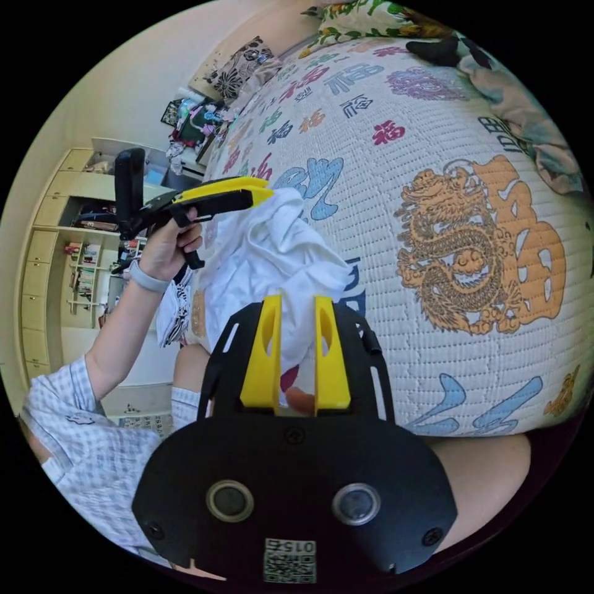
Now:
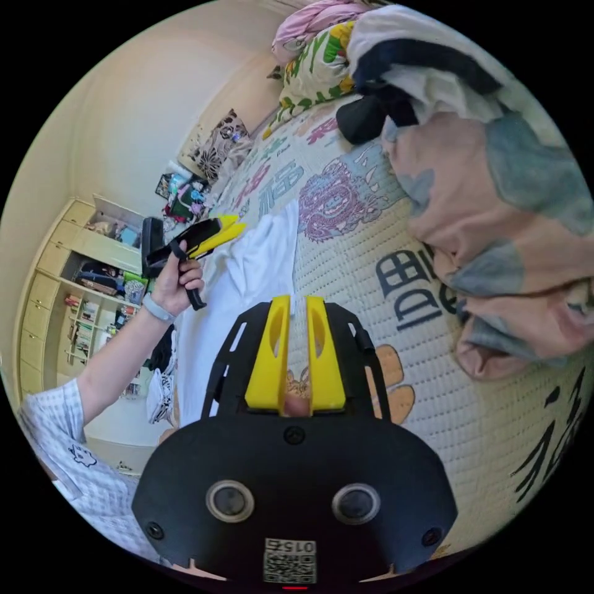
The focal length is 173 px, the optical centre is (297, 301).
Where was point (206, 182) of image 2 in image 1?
[221, 104]
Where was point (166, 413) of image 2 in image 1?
[180, 329]
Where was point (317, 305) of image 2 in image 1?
moved
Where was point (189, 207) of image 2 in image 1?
[201, 129]
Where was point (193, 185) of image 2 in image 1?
[206, 107]
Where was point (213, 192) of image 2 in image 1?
[233, 107]
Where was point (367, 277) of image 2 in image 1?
[472, 122]
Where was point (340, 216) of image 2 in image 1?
[436, 92]
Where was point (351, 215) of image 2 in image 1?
[445, 94]
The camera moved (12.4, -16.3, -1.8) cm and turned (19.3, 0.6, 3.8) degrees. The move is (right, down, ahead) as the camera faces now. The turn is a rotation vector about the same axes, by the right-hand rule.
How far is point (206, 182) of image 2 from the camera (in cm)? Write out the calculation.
Same point in image 1: (221, 104)
Lens distortion: too large to triangulate
Estimated depth ≈ 144.4 cm
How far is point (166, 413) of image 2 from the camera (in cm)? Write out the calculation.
Same point in image 1: (180, 329)
Lens distortion: too large to triangulate
Estimated depth ≈ 55.8 cm
